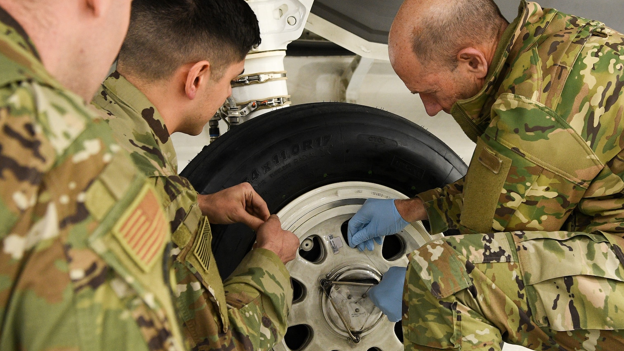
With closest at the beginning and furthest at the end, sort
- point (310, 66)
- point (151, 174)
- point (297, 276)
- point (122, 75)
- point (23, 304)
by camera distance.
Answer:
1. point (23, 304)
2. point (151, 174)
3. point (122, 75)
4. point (297, 276)
5. point (310, 66)

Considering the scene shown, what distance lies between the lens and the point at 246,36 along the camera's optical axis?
1.32m

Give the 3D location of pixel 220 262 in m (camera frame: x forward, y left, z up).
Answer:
(1.55, 0.24, -0.23)

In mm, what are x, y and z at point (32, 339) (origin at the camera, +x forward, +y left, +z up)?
(505, 240, -141)

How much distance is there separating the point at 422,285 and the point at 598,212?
1.56ft

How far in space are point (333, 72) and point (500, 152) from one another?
1.35m

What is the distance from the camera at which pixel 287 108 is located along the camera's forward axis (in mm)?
1657

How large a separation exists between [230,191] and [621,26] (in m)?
2.05

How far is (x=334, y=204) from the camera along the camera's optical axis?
169 centimetres

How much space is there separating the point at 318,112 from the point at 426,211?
42cm

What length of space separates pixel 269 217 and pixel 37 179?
3.07ft

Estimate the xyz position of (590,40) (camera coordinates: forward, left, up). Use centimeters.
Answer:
(133, -64, 31)

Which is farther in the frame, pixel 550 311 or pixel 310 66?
pixel 310 66

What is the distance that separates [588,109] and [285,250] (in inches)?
29.2

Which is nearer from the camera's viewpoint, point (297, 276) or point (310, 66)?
point (297, 276)

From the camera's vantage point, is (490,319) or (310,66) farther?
(310,66)

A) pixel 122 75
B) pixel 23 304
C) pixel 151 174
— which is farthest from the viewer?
pixel 122 75

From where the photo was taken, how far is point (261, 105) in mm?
1695

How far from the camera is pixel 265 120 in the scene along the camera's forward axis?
5.30ft

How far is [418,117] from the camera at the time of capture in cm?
271

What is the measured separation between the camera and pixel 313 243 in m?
1.71

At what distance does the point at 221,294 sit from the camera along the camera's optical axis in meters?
1.04

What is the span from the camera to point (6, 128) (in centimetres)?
51
